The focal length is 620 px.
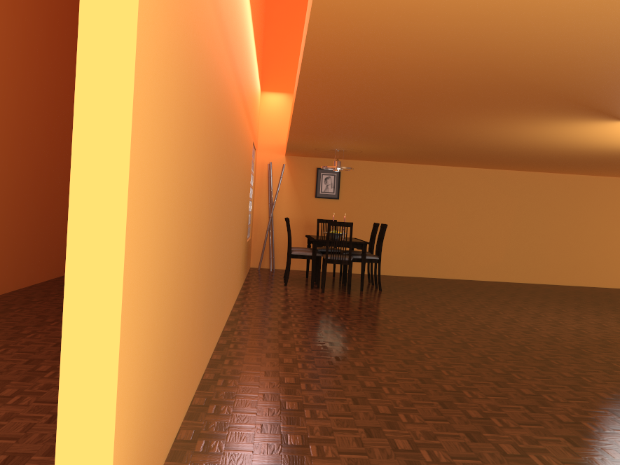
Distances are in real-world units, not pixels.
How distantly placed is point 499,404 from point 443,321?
7.87ft

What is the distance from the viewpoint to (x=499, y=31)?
2.70 meters

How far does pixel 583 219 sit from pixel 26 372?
341 inches

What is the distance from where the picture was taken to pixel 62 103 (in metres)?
6.59

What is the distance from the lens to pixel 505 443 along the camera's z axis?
2510 mm

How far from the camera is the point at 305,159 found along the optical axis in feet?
30.7

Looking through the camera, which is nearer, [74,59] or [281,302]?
[281,302]

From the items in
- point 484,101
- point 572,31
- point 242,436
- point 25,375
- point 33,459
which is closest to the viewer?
point 33,459

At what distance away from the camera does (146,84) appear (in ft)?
4.81

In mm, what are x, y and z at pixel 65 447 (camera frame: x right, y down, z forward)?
(-537, 473, 1366)

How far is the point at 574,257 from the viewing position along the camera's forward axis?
31.6 feet

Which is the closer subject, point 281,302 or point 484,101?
point 484,101

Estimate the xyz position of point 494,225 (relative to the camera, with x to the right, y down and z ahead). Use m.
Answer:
(2.83, -0.10, 9.54)

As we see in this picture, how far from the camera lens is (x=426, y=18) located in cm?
258

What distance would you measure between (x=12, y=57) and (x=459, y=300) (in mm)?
5076

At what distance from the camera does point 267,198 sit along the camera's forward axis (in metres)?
9.33

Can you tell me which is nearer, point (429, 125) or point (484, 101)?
point (484, 101)

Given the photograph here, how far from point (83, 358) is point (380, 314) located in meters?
4.46

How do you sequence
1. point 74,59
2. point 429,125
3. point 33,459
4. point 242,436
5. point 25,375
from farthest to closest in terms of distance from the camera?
point 74,59, point 429,125, point 25,375, point 242,436, point 33,459

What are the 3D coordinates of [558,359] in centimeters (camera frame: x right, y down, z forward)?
(166, 85, 417)

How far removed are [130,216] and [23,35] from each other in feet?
16.3

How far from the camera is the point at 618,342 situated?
16.3 feet

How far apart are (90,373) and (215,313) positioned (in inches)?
94.4
